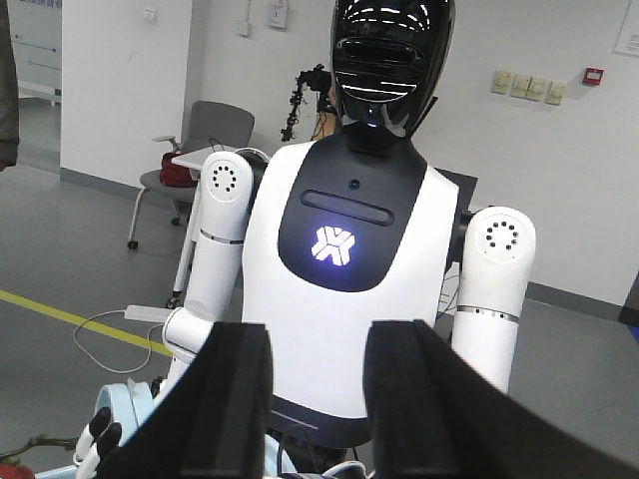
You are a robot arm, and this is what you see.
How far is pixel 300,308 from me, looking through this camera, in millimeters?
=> 693
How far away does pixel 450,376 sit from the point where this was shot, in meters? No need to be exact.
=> 0.09
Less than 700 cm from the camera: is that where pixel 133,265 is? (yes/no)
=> yes
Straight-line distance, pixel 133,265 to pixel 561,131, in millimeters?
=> 2813
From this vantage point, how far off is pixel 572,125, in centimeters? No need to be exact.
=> 317
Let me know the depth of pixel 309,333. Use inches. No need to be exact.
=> 27
